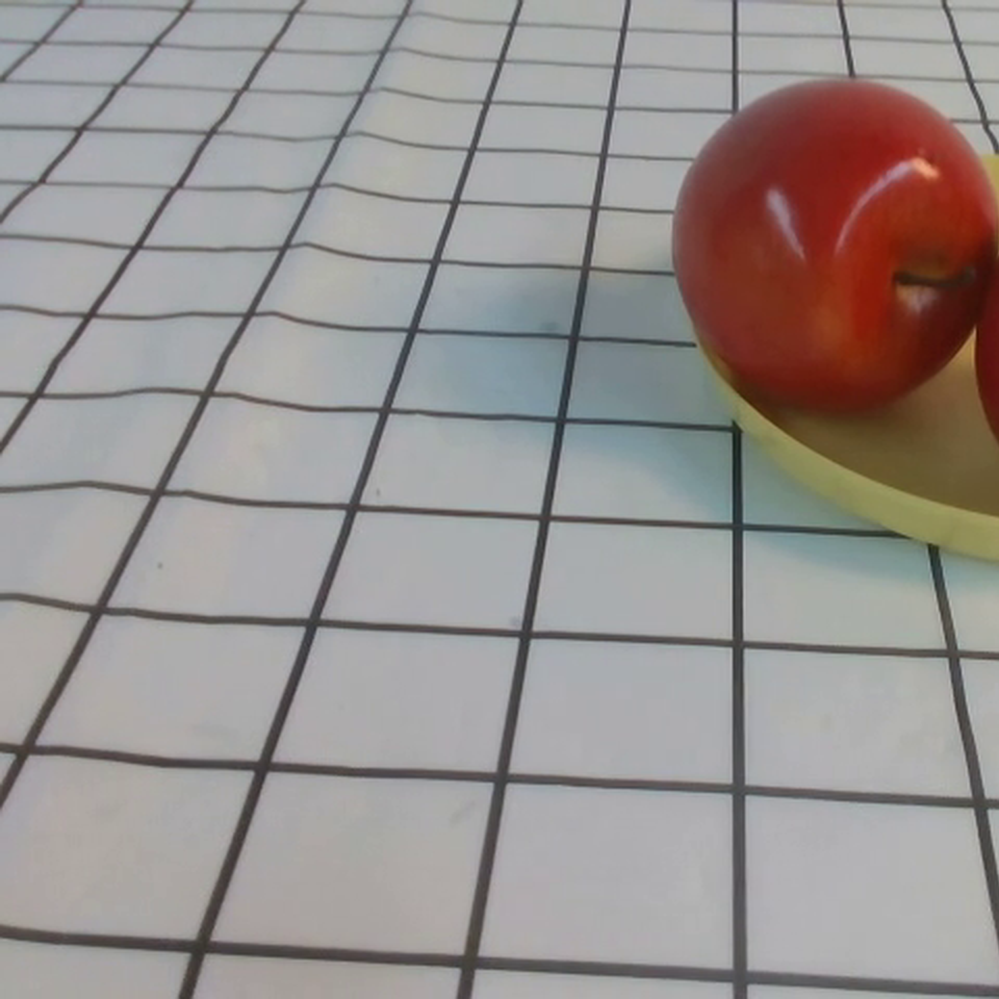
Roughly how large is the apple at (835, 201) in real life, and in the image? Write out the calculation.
Real span ≈ 8.0 cm
Endpoints: (835, 80), (835, 408)
Apparent span = 408 − 80 = 328 px
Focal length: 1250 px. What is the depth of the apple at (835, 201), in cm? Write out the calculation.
Depth = focal length × real span / apparent span = 1250 × 8.0 / 328 = 30.5 cm
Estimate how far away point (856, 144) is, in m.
0.293
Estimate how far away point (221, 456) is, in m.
0.339
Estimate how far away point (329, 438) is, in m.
0.345
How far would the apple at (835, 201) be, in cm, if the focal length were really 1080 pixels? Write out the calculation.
Depth = focal length × real span / apparent span = 1080 × 8.0 / 328 = 26.3 cm
